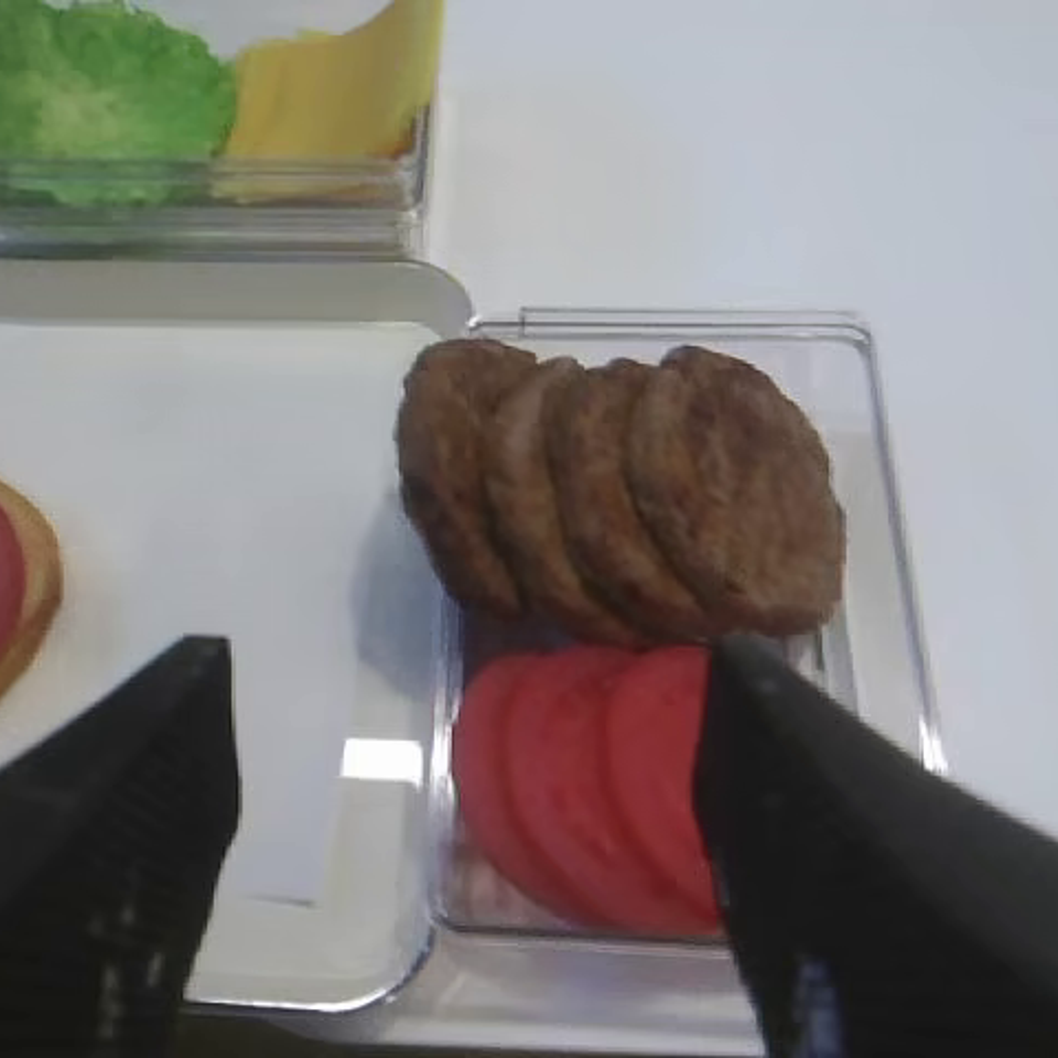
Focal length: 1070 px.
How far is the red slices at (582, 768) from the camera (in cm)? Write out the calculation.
True size ≈ 7.7 cm
Opposite edges: (578, 646), (589, 926)
Apparent size = √((589 − 578)² + (926 − 646)²) = 280 px
Depth = focal length × true size ÷ apparent size = 1070 × 7.7 ÷ 280 = 29.4 cm
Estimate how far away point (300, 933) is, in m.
0.309
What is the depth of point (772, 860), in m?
0.097
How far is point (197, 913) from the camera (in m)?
0.110
